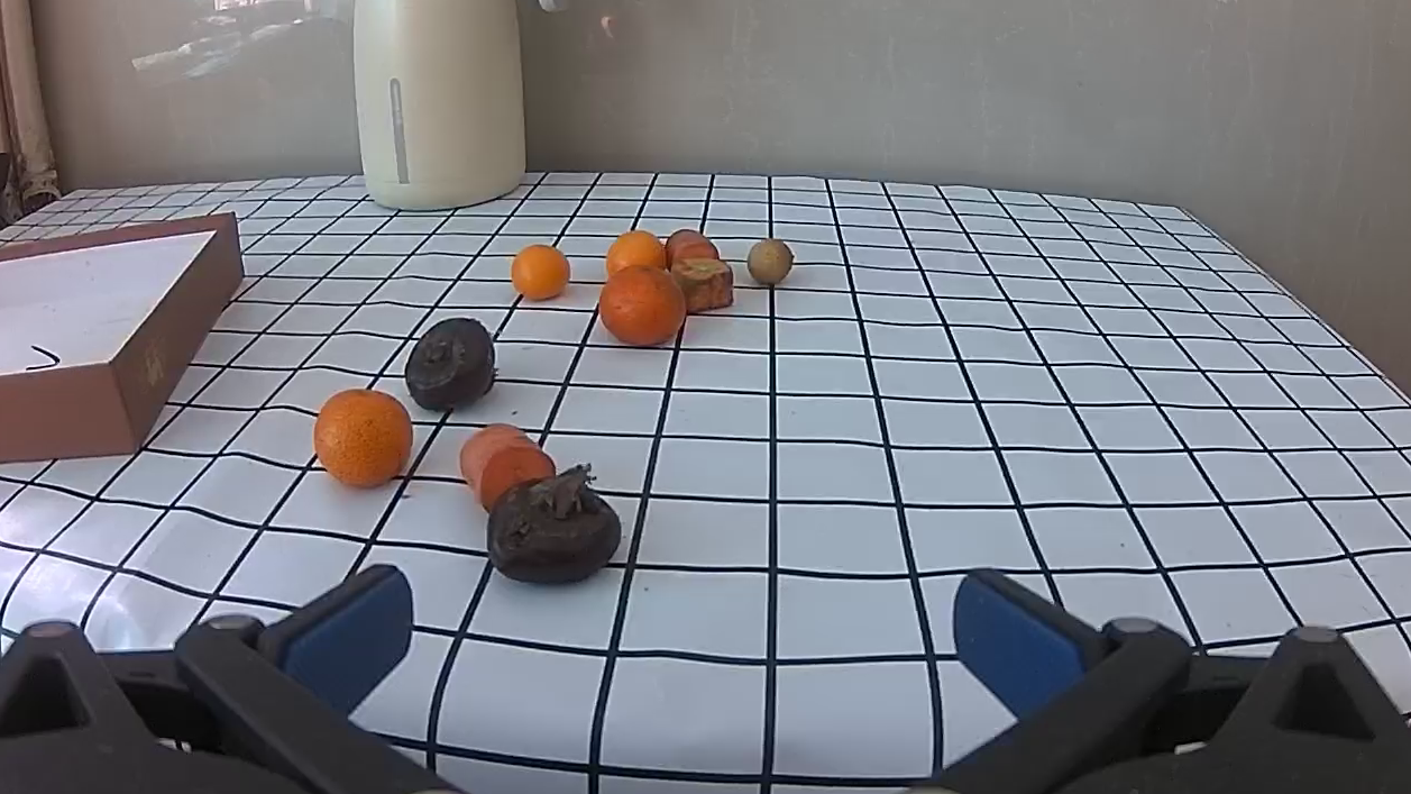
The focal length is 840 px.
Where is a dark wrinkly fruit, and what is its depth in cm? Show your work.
Location: (553, 534)
Edge pixels: (489, 552), (615, 511)
Size in the image = √((615 - 489)² + (552 - 511)²) = 133 px
Real size ≈ 4.4 cm
Depth = focal length × real size / size in the image = 840 × 4.4 / 133 = 27.8 cm
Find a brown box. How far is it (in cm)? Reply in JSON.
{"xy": [30, 350], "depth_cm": 40.8}
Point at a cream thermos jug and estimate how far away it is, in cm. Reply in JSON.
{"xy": [436, 32], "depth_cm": 55.4}
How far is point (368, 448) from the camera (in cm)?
30.0
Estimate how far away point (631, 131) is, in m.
0.713
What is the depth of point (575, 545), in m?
0.263
